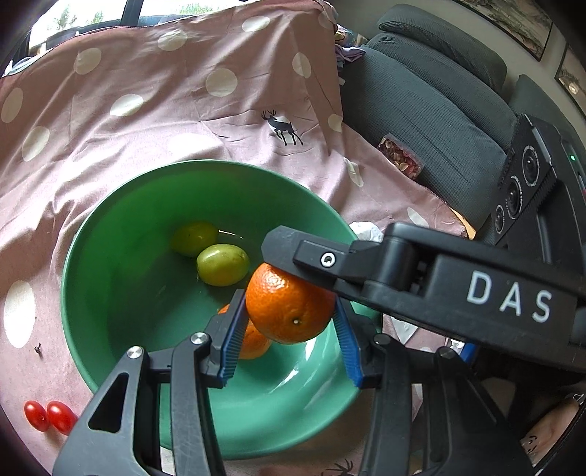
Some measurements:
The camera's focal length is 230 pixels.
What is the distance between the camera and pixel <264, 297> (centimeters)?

9.5

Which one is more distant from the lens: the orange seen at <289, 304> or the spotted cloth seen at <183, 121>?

spotted cloth

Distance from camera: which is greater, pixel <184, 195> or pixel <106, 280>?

pixel <184, 195>

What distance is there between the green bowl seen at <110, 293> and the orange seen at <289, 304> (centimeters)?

13.7

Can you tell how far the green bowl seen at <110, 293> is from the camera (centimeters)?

12.1

